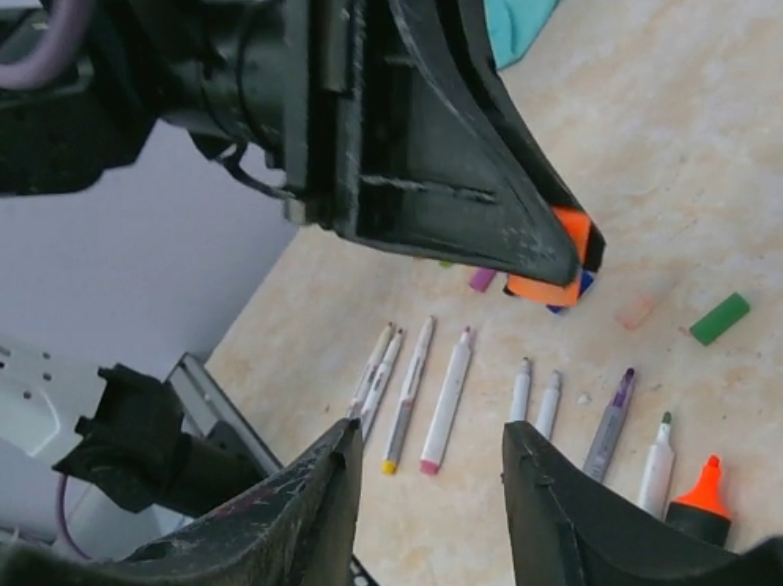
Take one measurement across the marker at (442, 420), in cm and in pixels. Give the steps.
Physical size ≈ 11.0 cm
Edge pixels: (427, 472), (470, 327)
Size in pixels = √((470 - 427)² + (472 - 327)²) = 151 px
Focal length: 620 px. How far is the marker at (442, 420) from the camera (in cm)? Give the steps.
Distance from the camera = focal length × physical size / size in pixels = 620 × 11.0 / 151 = 45.2 cm
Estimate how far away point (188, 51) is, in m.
0.24
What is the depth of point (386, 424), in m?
0.46
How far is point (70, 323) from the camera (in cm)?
71.6
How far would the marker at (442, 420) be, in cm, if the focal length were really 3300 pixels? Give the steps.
Distance from the camera = focal length × physical size / size in pixels = 3300 × 11.0 / 151 = 240.4 cm
